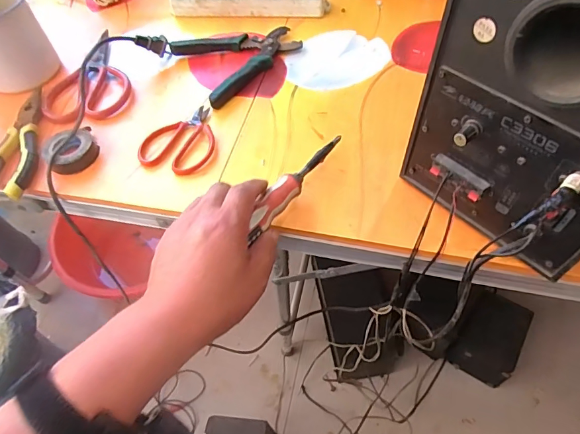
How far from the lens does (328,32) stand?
0.554 m

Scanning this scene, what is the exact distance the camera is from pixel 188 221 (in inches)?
12.29

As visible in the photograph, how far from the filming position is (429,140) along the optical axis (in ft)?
1.154

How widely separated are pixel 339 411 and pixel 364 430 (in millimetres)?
55

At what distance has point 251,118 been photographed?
1.550 ft

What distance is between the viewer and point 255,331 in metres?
0.896

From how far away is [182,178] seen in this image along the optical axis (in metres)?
0.428

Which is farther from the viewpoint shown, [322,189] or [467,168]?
[322,189]

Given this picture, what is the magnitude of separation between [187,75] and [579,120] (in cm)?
44.0

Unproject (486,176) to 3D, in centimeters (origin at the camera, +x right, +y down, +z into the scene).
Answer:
(16.0, -3.3, 32.6)

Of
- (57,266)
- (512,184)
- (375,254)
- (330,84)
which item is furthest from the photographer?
(57,266)

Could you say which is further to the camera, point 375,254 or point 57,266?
point 57,266

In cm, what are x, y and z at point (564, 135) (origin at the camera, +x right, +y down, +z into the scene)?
(17.8, -5.3, 26.0)

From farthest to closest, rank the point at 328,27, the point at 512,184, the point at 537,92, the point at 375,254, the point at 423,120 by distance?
the point at 328,27 > the point at 375,254 > the point at 423,120 > the point at 512,184 > the point at 537,92

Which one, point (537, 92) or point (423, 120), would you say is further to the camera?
point (423, 120)

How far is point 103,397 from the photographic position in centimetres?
23.5

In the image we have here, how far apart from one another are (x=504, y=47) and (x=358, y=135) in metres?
0.206

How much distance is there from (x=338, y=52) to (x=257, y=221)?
0.311 m

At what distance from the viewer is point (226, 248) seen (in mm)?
290

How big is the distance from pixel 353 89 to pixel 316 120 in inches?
2.84

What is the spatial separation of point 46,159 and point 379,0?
1.647 feet

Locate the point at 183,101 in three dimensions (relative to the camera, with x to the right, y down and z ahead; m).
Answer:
(-0.133, -0.143, 0.498)

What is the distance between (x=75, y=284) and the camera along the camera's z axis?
3.012ft
